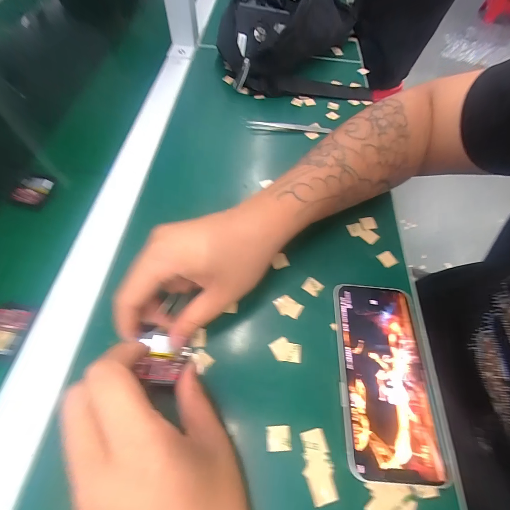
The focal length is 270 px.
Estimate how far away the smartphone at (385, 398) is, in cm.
22.0
